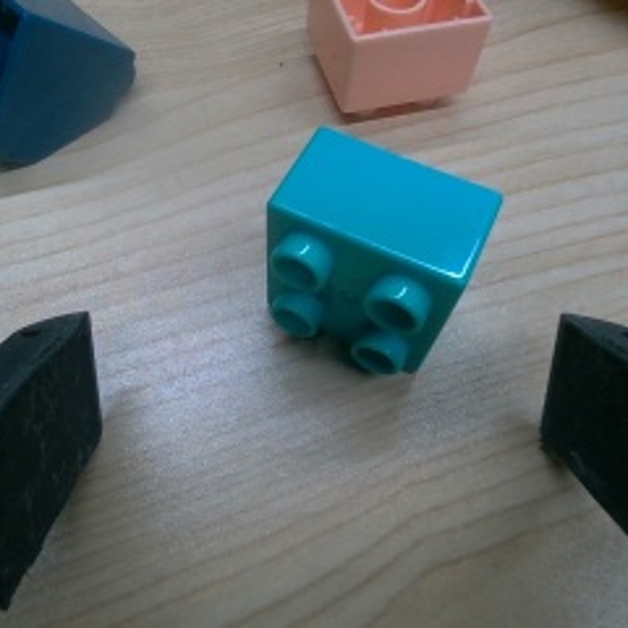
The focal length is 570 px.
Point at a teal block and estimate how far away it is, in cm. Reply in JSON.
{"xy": [380, 223], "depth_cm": 8.5}
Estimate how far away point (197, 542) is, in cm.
9.4
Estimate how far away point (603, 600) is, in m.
0.089
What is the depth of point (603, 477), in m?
0.077
